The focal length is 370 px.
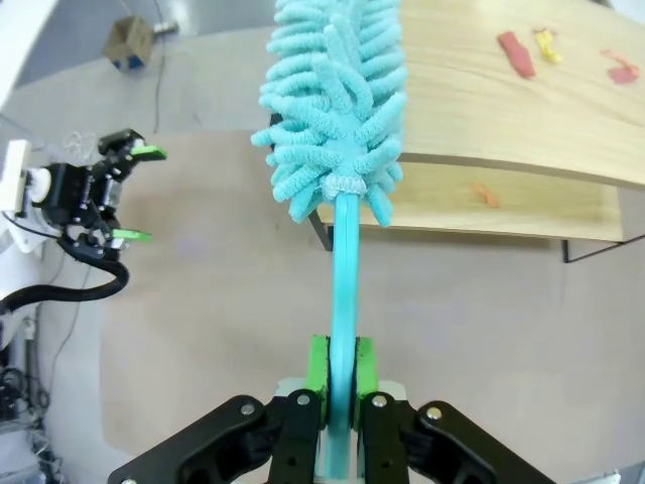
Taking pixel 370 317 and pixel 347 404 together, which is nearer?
pixel 347 404

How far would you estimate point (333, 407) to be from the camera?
139 mm

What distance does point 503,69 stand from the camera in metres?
0.201

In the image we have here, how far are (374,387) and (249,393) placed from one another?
47.0 cm

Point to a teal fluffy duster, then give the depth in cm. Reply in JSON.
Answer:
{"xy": [339, 100], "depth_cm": 14.8}

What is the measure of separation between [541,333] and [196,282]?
552mm

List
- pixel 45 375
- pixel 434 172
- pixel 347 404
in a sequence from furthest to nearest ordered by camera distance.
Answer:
pixel 45 375 > pixel 434 172 > pixel 347 404

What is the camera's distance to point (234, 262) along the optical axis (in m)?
0.587

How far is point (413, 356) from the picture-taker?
497 mm

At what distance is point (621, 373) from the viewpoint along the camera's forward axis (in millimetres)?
405

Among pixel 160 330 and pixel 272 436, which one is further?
pixel 160 330

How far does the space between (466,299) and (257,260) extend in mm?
322

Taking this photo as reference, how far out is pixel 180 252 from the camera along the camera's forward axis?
0.616m

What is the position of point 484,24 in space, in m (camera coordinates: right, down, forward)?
(0.120, -0.163, 0.208)

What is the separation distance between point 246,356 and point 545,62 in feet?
1.767

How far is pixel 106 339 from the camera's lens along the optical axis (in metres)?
0.633

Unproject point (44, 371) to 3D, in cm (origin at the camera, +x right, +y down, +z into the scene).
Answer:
(-159.2, 69.8, 167.0)

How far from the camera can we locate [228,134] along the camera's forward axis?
0.628 m
